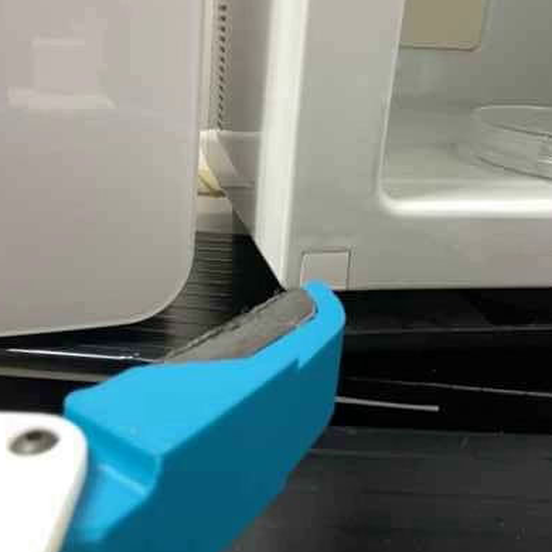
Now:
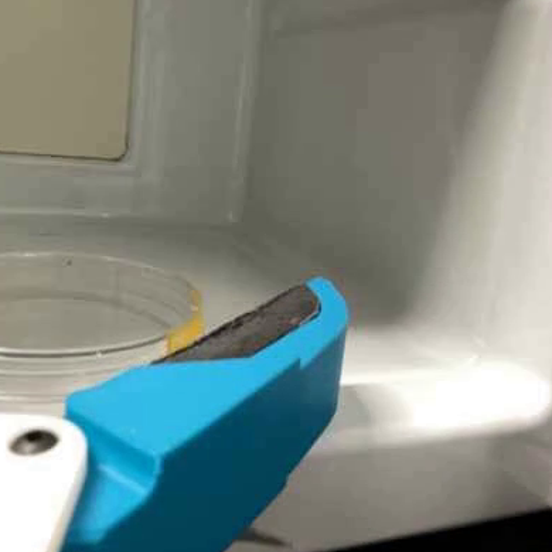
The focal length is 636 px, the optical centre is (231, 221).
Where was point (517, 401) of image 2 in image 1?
out of view
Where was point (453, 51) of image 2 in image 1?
out of view
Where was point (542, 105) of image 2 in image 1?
out of view
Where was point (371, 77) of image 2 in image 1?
out of view
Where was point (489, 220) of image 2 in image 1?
out of view
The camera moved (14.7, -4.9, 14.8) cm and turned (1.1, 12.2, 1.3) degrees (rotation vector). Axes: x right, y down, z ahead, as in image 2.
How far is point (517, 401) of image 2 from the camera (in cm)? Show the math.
In image 1: out of view, so can't triangulate
Depth: about 18.2 cm
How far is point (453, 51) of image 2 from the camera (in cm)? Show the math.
In image 1: out of view, so can't triangulate
Depth: about 23.3 cm
